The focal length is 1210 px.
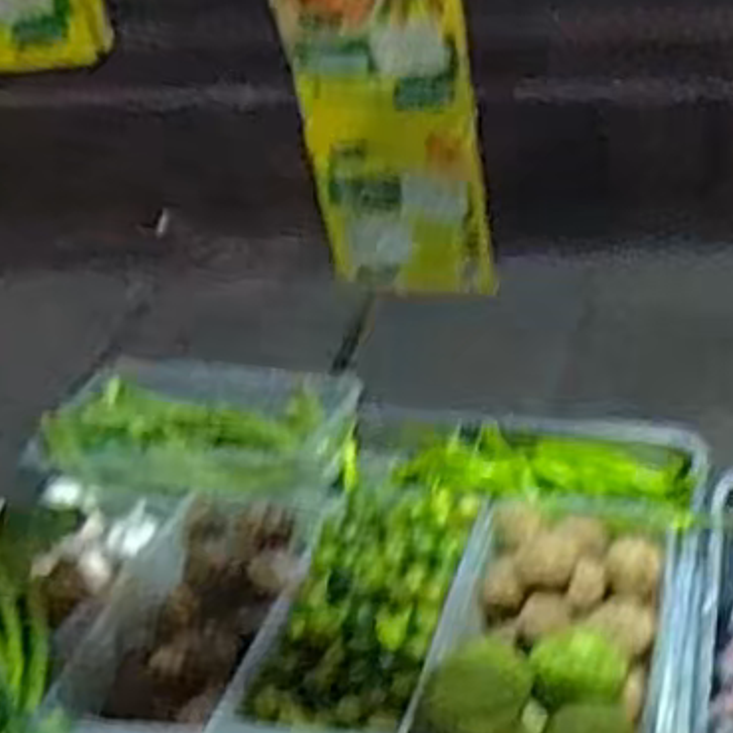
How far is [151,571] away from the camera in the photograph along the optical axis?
3.255ft

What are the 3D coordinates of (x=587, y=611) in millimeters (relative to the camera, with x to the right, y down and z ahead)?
(165, 184, 892)

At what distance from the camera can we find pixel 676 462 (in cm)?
100.8

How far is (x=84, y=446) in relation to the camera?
3.619ft

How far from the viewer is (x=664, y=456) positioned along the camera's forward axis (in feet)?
3.320

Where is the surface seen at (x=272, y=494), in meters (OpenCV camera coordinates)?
(-0.075, 0.108, 1.050)

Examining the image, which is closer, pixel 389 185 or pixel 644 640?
pixel 389 185

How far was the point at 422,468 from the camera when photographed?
1.067m

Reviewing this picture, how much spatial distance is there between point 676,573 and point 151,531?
427 millimetres

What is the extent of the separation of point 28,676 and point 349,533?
0.251 m

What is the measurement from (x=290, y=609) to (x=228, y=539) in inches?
4.86

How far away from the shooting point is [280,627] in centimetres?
89.2

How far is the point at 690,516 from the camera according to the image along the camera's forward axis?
0.944m

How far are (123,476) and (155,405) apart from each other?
0.067m

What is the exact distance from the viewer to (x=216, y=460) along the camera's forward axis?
1.059 meters

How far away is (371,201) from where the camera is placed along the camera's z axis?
0.653 m

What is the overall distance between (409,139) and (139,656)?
48.2 centimetres

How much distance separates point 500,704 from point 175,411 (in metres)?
0.452

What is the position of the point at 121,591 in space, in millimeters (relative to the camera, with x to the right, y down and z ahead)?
(-180, 171, 964)
